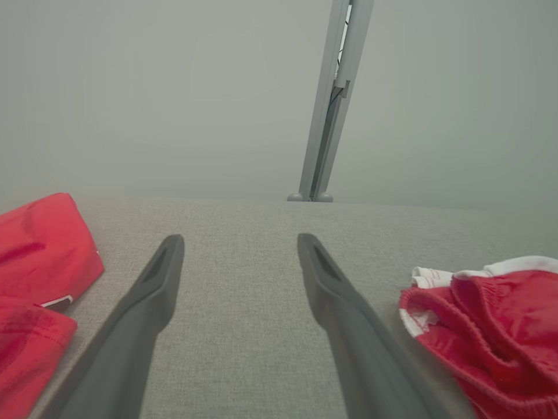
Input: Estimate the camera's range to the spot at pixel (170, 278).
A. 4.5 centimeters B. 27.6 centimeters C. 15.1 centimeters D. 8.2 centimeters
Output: D.
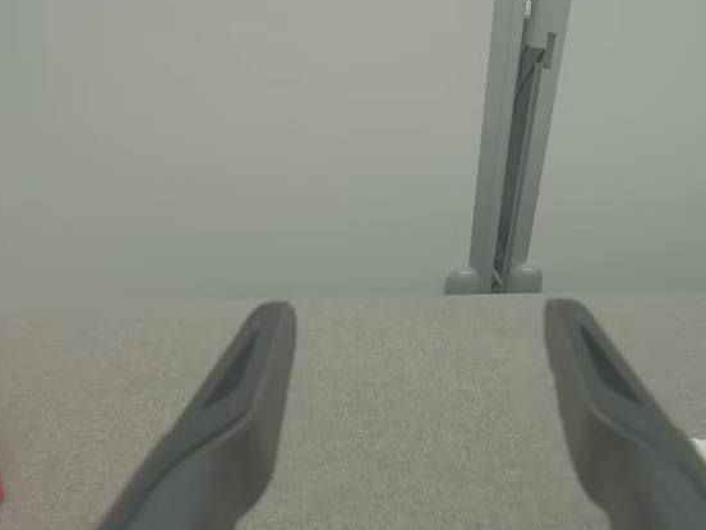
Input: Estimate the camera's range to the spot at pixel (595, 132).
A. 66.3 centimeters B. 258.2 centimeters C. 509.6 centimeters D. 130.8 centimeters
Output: A.
